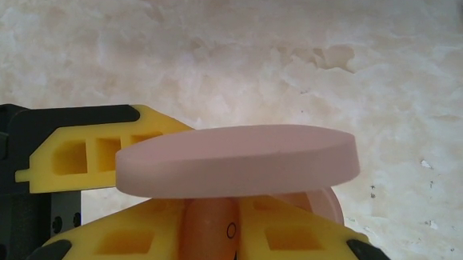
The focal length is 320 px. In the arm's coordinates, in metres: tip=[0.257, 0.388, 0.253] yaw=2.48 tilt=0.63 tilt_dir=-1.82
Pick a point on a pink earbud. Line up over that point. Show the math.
Pink earbud: at (206, 232)
Spot straight below the gripper: (210, 206)
Error right in the image ≈ 0.002 m
Error up in the image ≈ -0.003 m
Image right, in the arm's axes = (cos(yaw), sin(yaw)) = (cos(2.48), sin(2.48)) = (-0.789, 0.614)
Image up, in the arm's axes = (-sin(yaw), cos(yaw)) = (-0.614, -0.789)
Move = error right × image right + error up × image up = 0.002 × (-0.789, 0.614) + (-0.003) × (-0.614, -0.789) = (0.000, 0.004) m
Target = tip + move = (0.257, 0.388) + (0.000, 0.004) = (0.257, 0.392) m
Distance to move = √(0.000² + 0.004²) = 0.004 m
Lined up before moving (within 0.02 m)? 0.004 < 0.02, so yes
